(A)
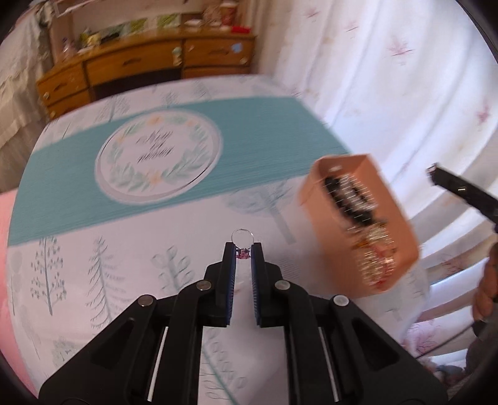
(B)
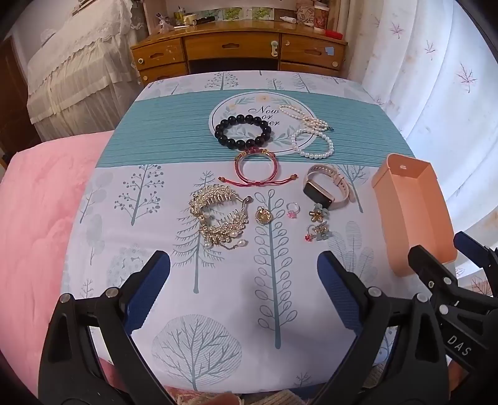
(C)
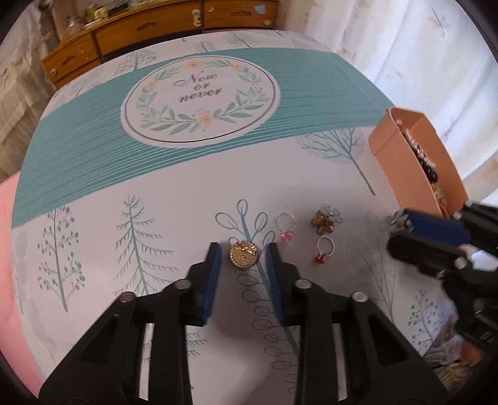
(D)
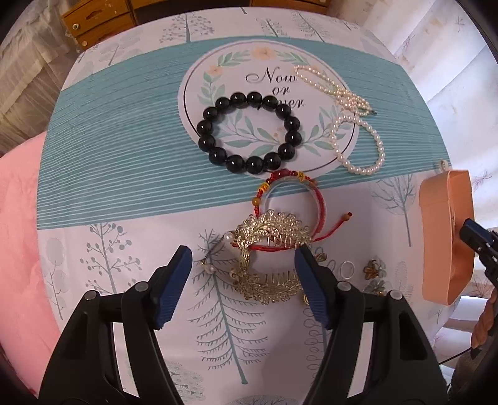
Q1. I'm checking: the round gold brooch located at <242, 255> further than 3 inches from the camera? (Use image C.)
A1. yes

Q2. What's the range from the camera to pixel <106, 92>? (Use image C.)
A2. 8.2 inches

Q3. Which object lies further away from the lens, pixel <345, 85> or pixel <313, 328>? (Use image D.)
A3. pixel <345, 85>

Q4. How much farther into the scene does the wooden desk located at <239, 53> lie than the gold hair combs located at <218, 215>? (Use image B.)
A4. 21.8 inches

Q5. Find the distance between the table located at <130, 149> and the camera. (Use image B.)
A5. 12.0 inches

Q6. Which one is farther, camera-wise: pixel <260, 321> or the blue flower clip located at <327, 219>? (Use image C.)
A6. the blue flower clip located at <327, 219>

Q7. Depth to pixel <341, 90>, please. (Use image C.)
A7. 9.2 inches

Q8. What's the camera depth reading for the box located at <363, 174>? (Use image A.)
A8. 10.4 inches

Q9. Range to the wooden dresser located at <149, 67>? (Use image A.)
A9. 26.3 inches

